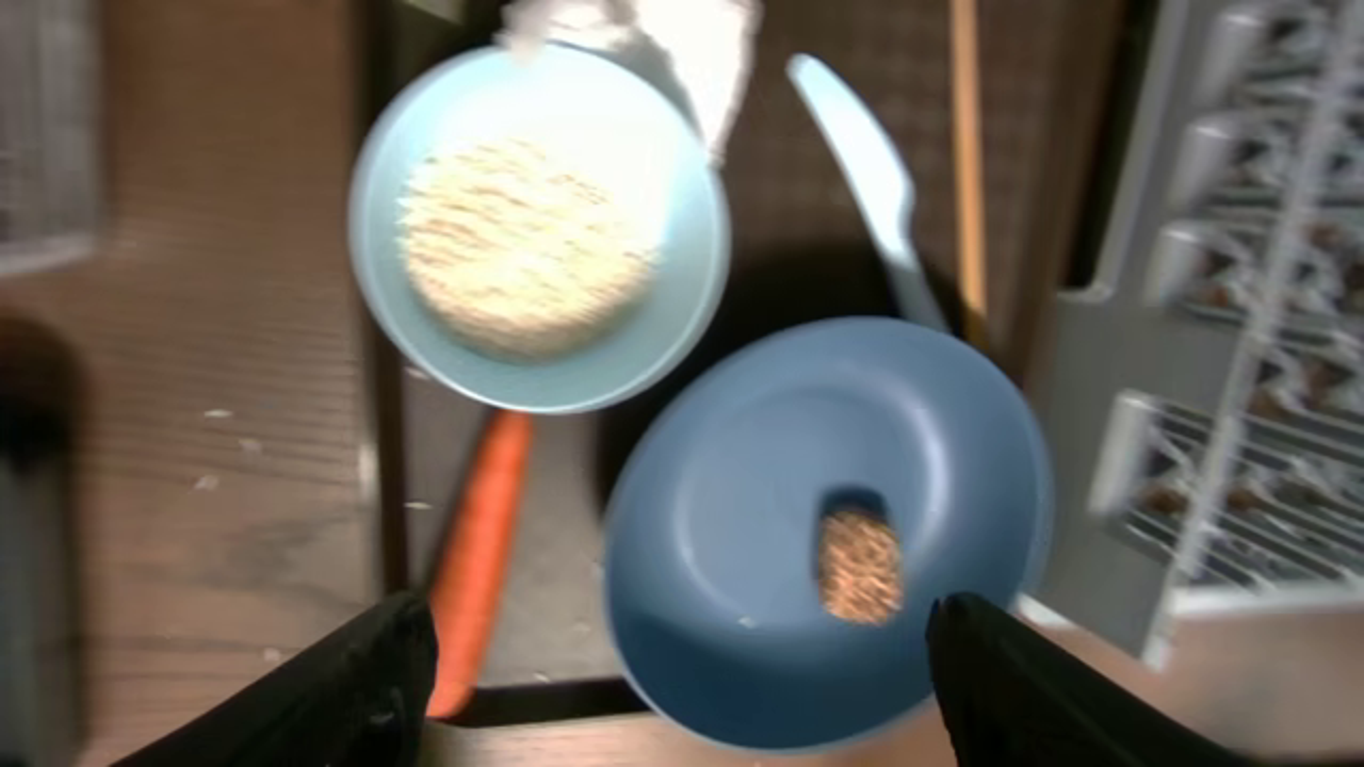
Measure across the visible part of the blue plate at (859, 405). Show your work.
True size ~ 19.6 cm
Edge pixels: (659, 710), (974, 351)
Size in the image = sqrt((974 - 659)**2 + (710 - 351)**2) = 478 px
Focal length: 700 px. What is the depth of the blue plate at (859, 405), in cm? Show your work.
Distance = focal length * true size / size in the image = 700 * 19.6 / 478 = 28.7 cm
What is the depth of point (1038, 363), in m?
0.325
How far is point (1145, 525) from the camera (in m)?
0.287
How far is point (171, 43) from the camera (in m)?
0.229
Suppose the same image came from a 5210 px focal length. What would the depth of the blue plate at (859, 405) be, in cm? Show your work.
Distance = focal length * true size / size in the image = 5210 * 19.6 / 478 = 213.6 cm
